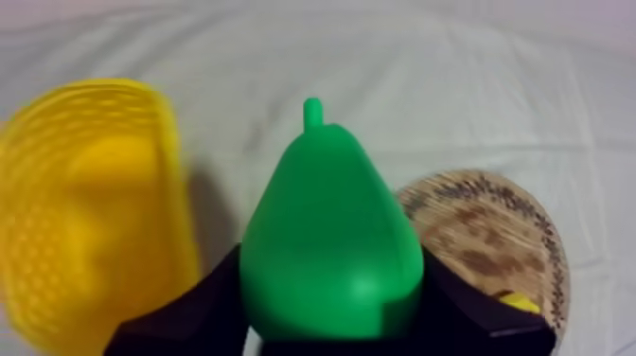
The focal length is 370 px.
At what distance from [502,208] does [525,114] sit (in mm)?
159

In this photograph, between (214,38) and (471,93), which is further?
(471,93)

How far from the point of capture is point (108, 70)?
1.258 ft

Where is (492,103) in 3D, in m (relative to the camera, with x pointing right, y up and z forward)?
(0.242, 0.107, 0.459)

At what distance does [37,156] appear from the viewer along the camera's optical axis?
11.62 inches

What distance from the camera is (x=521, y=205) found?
0.419m

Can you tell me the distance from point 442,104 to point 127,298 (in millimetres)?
436

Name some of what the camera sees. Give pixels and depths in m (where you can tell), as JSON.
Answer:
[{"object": "green pear", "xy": [331, 247]}, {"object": "yellow basket", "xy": [86, 219], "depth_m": 0.343}, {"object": "round wooden board", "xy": [493, 237], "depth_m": 0.413}]

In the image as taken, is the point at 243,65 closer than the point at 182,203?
No

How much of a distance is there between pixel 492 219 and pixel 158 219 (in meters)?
0.387

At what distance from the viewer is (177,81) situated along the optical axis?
0.394m

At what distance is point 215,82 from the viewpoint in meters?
0.402

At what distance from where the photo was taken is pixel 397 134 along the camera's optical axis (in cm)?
42.4

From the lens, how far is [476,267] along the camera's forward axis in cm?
40.2

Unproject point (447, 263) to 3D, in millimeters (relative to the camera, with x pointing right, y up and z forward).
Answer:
(149, -95, 397)

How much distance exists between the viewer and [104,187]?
13.95 inches

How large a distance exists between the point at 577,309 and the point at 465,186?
275 mm

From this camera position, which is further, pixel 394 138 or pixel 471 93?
pixel 471 93
